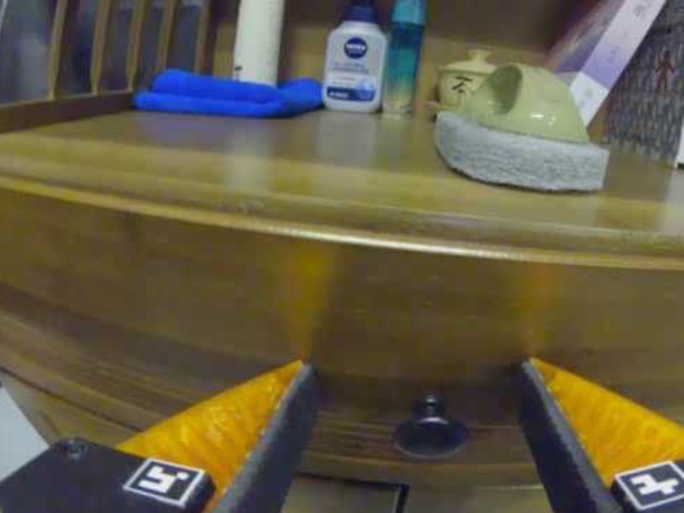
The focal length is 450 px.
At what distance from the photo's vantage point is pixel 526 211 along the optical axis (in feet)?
0.460

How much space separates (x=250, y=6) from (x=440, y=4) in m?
0.197

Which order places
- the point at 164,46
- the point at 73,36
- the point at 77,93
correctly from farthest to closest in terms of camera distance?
the point at 164,46, the point at 77,93, the point at 73,36

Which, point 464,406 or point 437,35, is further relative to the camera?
point 437,35

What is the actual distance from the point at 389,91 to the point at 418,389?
357 mm

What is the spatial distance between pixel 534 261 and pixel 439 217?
0.107 feet

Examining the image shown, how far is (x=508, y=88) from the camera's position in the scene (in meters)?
0.184

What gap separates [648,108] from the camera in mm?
312

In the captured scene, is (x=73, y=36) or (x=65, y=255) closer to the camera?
(x=65, y=255)

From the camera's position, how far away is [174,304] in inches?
6.06

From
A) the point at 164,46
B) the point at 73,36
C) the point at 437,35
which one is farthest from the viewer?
the point at 437,35

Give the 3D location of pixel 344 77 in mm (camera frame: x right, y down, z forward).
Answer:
(-3, -200, 413)

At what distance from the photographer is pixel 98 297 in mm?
161

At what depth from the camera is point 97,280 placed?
15.7cm

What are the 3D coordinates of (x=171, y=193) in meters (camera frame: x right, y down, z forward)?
(-0.058, -0.022, 0.144)

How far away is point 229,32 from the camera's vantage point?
0.439m

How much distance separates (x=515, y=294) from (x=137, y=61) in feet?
1.216

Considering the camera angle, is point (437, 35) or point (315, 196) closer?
point (315, 196)

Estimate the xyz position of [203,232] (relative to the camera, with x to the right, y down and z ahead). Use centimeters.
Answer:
(-4.4, -0.8, 13.9)

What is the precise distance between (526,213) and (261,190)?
0.285 feet

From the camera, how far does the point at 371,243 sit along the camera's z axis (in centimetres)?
13.1

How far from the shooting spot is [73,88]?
273 mm

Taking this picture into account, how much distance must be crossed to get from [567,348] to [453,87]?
0.312 metres
